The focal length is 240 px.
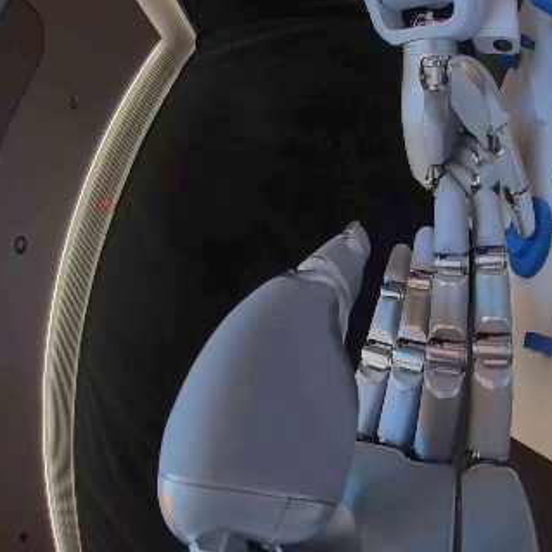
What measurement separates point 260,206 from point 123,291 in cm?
68.2

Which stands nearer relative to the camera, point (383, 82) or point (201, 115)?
point (383, 82)

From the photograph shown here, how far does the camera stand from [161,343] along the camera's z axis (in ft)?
2.69

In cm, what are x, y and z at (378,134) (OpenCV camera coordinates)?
(29.0, -35.3, 62.3)

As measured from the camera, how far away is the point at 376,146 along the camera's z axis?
619 mm

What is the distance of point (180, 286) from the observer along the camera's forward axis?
80.7 centimetres

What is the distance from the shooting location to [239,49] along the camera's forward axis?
916mm

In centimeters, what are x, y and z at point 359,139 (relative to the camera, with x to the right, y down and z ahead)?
(23.5, -33.7, 64.1)

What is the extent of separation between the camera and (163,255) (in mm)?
859

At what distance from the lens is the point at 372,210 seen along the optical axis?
23.40 inches

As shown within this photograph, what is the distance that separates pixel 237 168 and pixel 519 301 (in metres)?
0.80

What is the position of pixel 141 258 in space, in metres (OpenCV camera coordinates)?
(-0.559, -0.065, 0.910)

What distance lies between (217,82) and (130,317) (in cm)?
86.0

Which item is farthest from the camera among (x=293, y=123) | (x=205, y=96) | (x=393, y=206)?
(x=205, y=96)

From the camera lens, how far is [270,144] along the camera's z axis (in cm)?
74.7

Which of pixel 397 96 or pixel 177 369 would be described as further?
pixel 177 369

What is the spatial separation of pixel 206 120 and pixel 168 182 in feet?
0.81

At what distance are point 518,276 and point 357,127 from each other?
627 mm

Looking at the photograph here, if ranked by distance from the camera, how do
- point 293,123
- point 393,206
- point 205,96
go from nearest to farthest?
point 393,206
point 293,123
point 205,96

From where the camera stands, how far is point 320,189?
2.160 feet

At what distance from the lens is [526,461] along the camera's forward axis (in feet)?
0.26

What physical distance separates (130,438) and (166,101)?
1.25 meters
